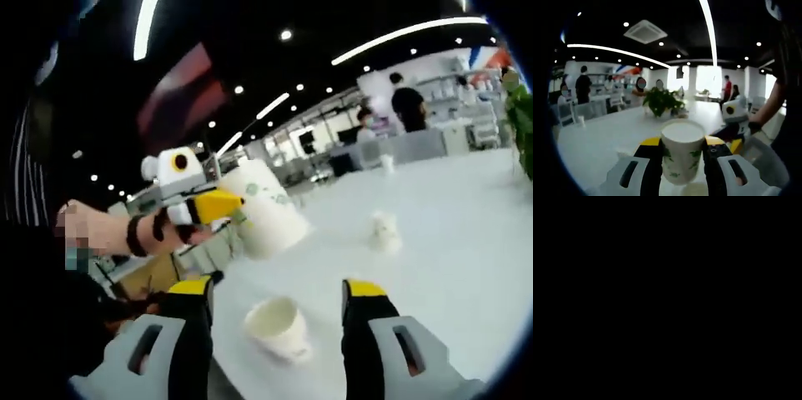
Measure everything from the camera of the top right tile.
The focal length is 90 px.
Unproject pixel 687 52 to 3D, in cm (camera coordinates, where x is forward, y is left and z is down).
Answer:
(386.1, -34.6, -237.3)

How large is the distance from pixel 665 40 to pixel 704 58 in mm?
2331

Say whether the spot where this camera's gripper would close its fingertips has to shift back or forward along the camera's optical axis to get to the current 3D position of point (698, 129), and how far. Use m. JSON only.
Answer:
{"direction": "back", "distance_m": 0.022}

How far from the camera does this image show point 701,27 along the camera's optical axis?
71.89 inches

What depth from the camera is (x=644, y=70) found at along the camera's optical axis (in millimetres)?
5348

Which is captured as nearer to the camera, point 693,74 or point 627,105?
point 627,105

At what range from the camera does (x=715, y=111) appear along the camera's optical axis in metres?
1.20

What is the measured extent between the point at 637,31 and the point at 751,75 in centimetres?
535.2

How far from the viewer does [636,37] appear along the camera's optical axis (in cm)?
169.3

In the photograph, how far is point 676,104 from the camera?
80.8 cm

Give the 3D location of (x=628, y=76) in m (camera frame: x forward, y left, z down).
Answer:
(4.127, 2.973, -1.357)

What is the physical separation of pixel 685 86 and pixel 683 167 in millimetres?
5351

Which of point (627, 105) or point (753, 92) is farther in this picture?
point (753, 92)

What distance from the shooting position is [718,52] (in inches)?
131.66

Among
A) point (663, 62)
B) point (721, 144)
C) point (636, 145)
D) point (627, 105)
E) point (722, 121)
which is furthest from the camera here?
point (663, 62)

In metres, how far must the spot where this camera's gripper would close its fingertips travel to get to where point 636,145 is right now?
0.42

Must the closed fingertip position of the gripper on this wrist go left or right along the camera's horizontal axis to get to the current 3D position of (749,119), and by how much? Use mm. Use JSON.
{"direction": "right", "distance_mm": 212}

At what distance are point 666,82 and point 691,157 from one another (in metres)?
5.84

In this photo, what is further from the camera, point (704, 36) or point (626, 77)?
point (626, 77)

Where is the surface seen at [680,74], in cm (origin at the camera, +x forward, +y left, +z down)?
(219.7, -0.1, -68.9)

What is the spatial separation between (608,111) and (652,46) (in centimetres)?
304.8

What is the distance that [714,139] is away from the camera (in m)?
0.09

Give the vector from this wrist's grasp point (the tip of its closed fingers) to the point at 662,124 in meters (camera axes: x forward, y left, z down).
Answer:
(0.595, 0.152, 0.153)

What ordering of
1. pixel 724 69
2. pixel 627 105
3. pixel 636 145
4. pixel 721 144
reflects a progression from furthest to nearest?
pixel 724 69 → pixel 627 105 → pixel 636 145 → pixel 721 144

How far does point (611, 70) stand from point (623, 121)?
15.180 feet

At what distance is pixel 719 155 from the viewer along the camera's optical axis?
6.3 centimetres

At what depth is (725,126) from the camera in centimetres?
23.7
